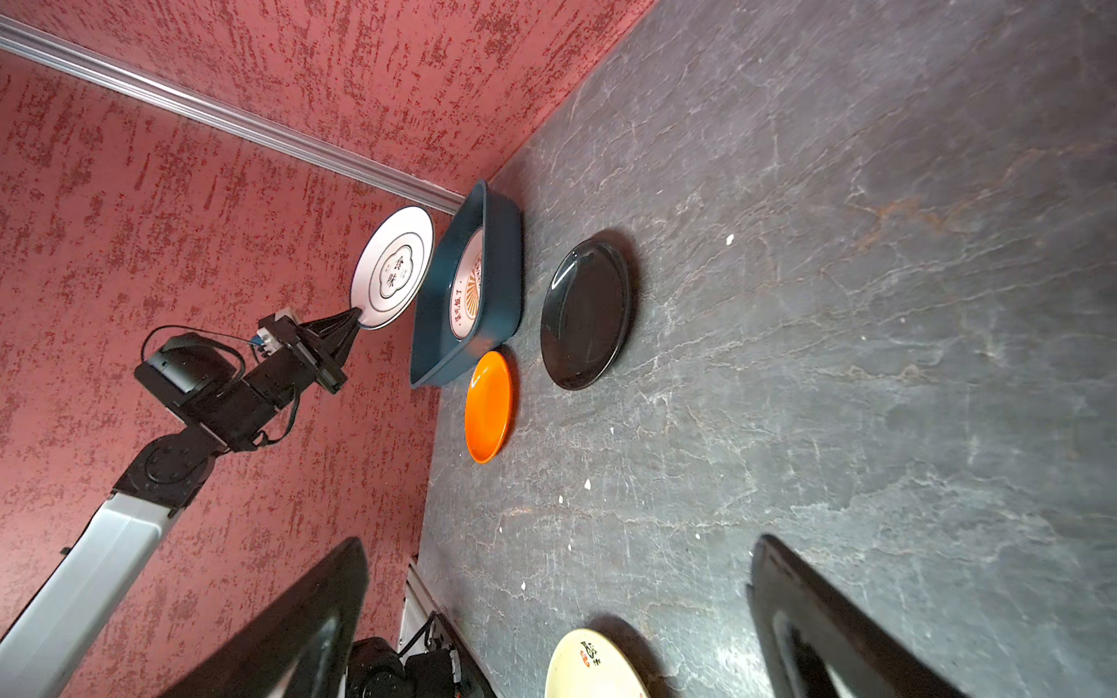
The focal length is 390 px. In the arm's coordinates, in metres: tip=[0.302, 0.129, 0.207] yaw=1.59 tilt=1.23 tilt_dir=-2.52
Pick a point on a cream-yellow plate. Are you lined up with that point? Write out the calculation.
Cream-yellow plate: at (591, 670)
Where the gripper would land if lowered vertically: (883, 542)
Offset right in the image ≈ -0.237 m
Offset up in the image ≈ -0.096 m
Image right, in the arm's axes = (cos(yaw), sin(yaw)) = (cos(1.59), sin(1.59)) = (-0.019, 1.000)
Image up, in the arm's axes = (-sin(yaw), cos(yaw)) = (-1.000, -0.019)
Move = offset right * image right + offset up * image up = -0.237 * (-0.019, 1.000) + (-0.096) * (-1.000, -0.019) = (0.101, -0.235) m
New position = tip + move = (0.302, 0.129) + (0.101, -0.235) = (0.403, -0.106) m
Distance to move = sqrt(0.101^2 + (-0.235)^2) = 0.256 m
Lined up (within 0.02 m)? 0.256 >= 0.02, so no
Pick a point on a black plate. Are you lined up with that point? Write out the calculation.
Black plate: at (587, 303)
Where the gripper would land if lowered vertically: (883, 542)
Offset right in the image ≈ -0.200 m
Offset up in the image ≈ 0.213 m
Image right, in the arm's axes = (cos(yaw), sin(yaw)) = (cos(1.59), sin(1.59)) = (-0.019, 1.000)
Image up, in the arm's axes = (-sin(yaw), cos(yaw)) = (-1.000, -0.019)
Move = offset right * image right + offset up * image up = -0.200 * (-0.019, 1.000) + 0.213 * (-1.000, -0.019) = (-0.209, -0.204) m
New position = tip + move = (0.302, 0.129) + (-0.209, -0.204) = (0.093, -0.075) m
Distance to move = sqrt((-0.209)^2 + (-0.204)^2) = 0.292 m
Lined up (within 0.02 m)? 0.292 >= 0.02, so no
